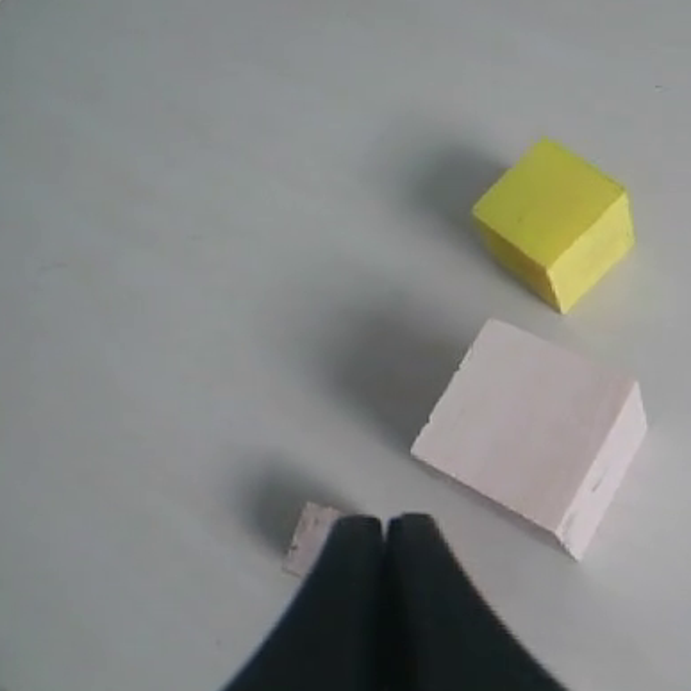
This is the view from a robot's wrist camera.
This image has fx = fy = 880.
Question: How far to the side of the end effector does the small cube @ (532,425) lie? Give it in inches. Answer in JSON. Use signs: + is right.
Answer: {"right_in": 3.0}

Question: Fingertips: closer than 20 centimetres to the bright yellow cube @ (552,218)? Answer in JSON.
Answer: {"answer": false}

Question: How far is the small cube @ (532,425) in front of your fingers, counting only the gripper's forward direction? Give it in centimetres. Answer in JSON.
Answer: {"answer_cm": 27.0}

